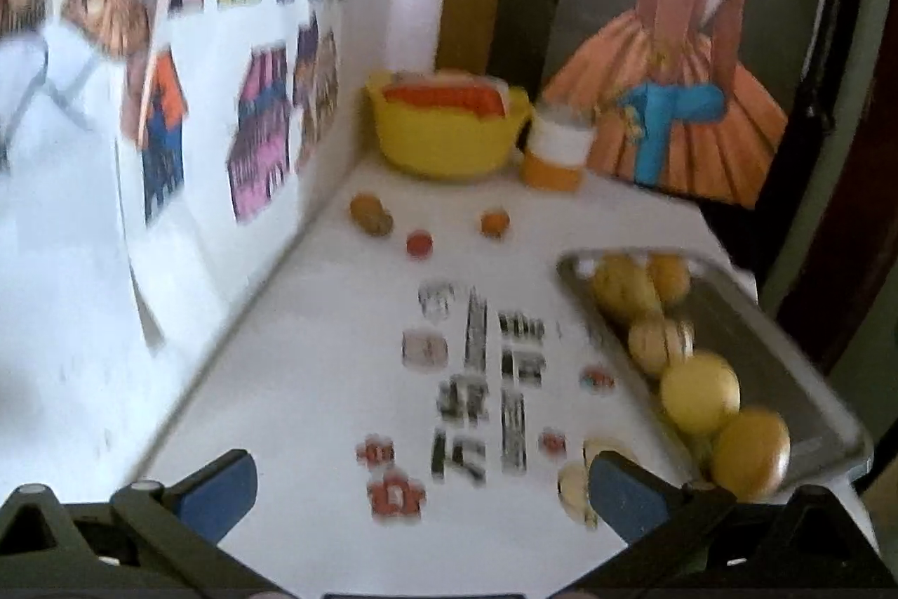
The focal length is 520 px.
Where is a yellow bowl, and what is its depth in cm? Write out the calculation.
Pixel: (447, 144)
Edges: (375, 121), (517, 137)
Size in pixels = √((517 - 375)² + (137 - 121)²) = 143 px
True size ≈ 16.5 cm
Depth = focal length · true size / size in pixels = 520 · 16.5 / 143 = 60.0 cm
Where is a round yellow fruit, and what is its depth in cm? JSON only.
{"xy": [700, 394], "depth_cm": 30.3}
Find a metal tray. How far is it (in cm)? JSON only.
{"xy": [833, 444], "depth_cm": 31.3}
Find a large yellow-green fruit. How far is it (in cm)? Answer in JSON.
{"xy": [626, 295], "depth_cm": 39.6}
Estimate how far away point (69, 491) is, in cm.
18.5
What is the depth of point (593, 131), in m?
0.58
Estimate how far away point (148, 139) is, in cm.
20.1
